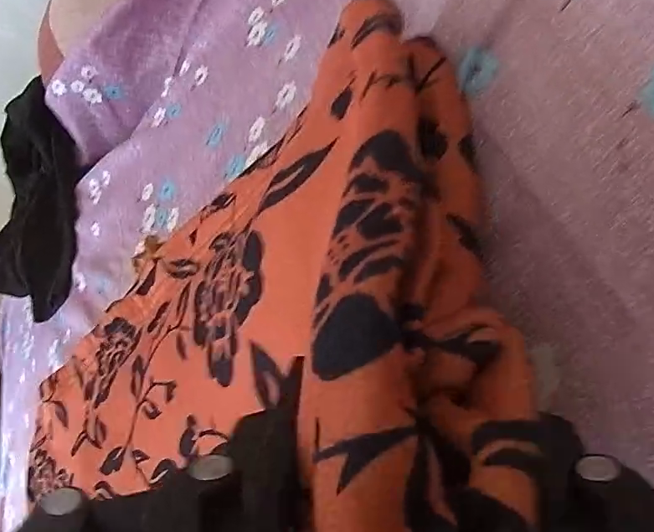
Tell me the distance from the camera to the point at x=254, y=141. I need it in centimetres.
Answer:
32.6
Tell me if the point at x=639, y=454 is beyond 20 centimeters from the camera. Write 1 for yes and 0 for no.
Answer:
0
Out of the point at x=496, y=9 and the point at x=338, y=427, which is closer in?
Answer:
point at x=338, y=427
